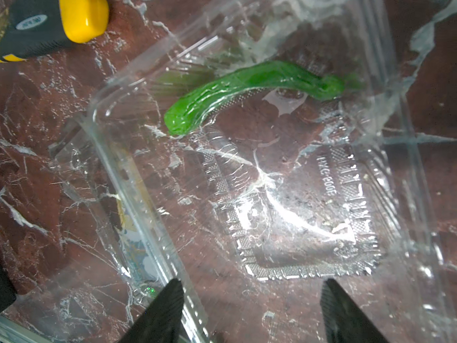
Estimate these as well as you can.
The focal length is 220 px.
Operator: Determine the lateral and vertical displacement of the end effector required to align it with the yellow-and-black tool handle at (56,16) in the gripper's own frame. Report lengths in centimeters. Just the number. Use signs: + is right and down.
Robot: (-12.7, -10.2)
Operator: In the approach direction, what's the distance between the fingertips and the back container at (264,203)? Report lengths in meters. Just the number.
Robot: 0.067
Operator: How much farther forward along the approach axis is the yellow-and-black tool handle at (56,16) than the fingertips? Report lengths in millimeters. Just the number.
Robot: 103
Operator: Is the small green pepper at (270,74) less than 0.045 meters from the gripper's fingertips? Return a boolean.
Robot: false
